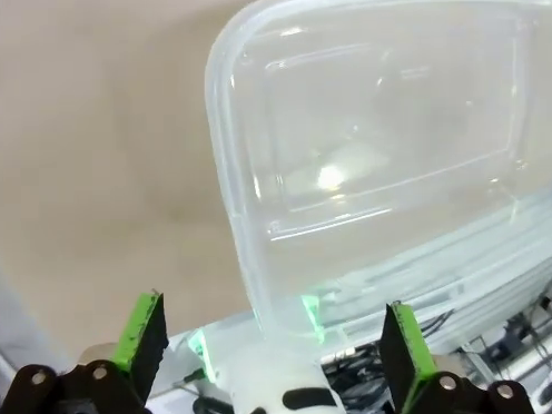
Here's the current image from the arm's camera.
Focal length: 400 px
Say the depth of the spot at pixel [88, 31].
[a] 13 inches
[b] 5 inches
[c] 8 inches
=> [c]
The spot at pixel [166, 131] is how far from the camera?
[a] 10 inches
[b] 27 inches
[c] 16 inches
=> [a]
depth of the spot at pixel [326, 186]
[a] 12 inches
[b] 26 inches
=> [a]
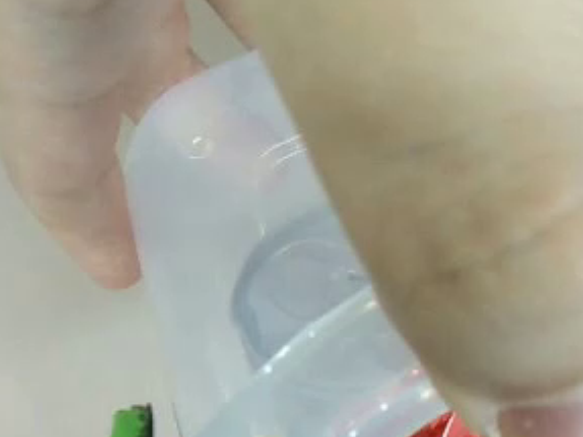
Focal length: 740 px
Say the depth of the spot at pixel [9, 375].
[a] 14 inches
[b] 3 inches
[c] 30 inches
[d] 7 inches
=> [a]
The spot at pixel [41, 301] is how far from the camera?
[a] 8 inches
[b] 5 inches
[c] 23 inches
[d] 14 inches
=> [d]
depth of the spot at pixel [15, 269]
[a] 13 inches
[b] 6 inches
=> [a]
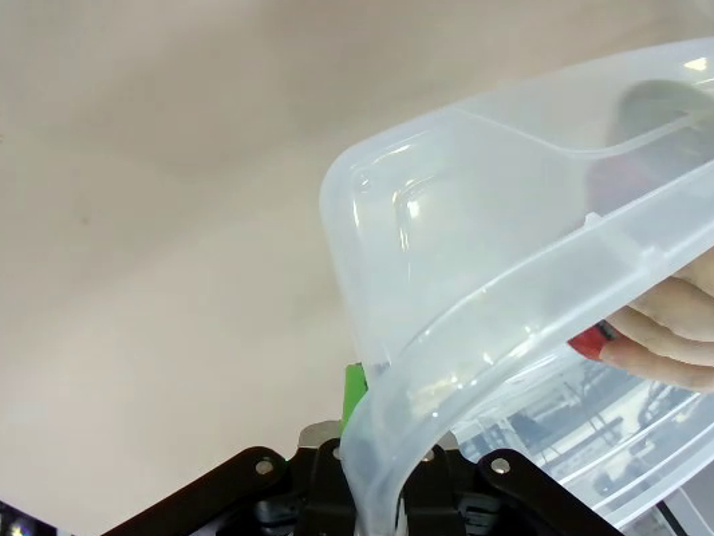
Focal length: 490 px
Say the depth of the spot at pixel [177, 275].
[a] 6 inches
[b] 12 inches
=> [b]
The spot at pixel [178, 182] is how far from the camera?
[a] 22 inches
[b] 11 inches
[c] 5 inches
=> [b]
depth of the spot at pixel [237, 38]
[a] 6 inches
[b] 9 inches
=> [b]
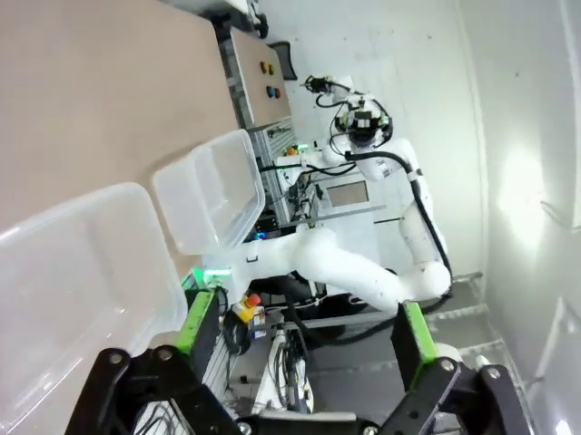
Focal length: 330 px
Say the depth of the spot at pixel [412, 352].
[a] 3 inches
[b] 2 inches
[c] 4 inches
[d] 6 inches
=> [c]
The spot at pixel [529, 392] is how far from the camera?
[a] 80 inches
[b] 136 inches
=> [a]
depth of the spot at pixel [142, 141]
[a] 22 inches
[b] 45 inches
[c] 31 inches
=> [a]
